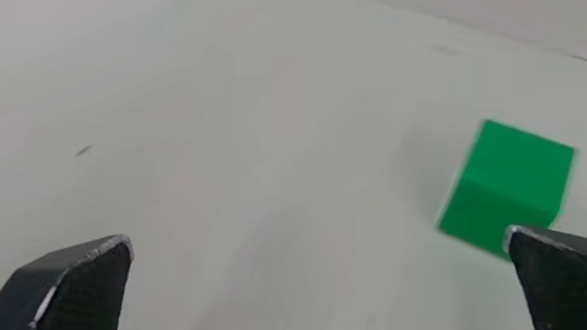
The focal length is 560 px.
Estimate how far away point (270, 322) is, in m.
0.15
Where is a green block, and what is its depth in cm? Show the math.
Position in the image: (508, 186)
Edge pixels: (461, 169), (558, 212)
Size in the image = √((558 - 461)² + (212 - 169)²) = 106 px
Real size ≈ 2.7 cm
Distance from the camera = focal length × real size / size in the image = 560 × 2.7 / 106 = 14.3 cm
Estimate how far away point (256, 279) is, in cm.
15.8
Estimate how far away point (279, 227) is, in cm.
17.1
